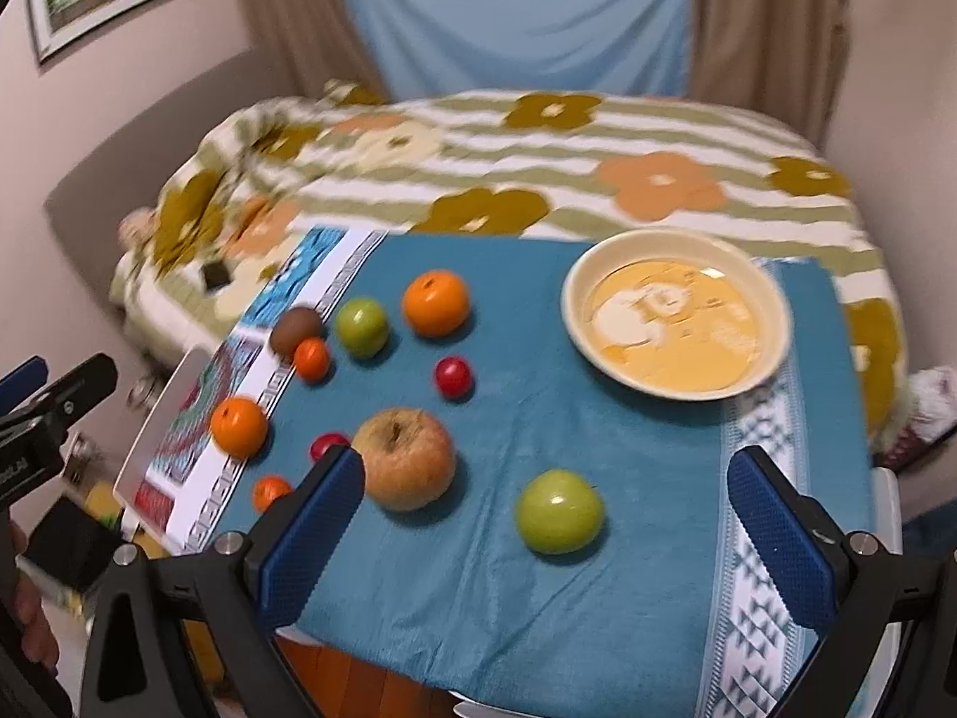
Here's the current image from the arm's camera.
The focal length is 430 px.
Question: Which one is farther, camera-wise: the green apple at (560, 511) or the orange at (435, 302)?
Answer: The orange.

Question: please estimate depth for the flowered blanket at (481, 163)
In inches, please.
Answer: Approximately 38.8 inches.

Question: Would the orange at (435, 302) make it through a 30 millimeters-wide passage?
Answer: No.

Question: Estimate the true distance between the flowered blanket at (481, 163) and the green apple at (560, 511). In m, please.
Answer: Approximately 0.920 meters.

